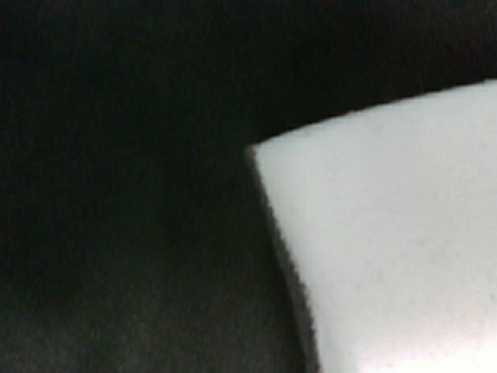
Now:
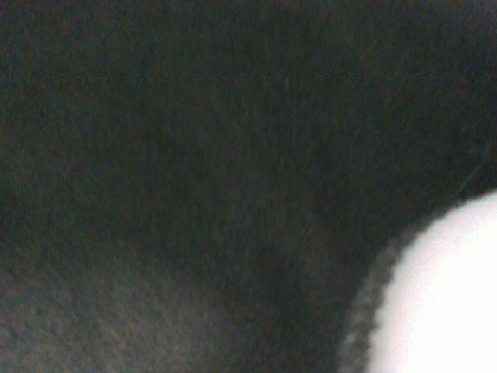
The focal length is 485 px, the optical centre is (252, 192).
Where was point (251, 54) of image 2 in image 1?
out of view
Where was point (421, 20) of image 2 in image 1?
out of view
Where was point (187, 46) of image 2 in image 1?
out of view
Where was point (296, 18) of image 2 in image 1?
out of view
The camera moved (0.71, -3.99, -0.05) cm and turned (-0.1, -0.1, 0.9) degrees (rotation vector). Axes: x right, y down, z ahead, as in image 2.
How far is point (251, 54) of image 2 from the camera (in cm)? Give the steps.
Same point in image 1: out of view, so can't triangulate
Estimated depth: about 10.2 cm
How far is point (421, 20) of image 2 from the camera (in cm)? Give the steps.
Same point in image 1: out of view, so can't triangulate
Estimated depth: about 10.1 cm
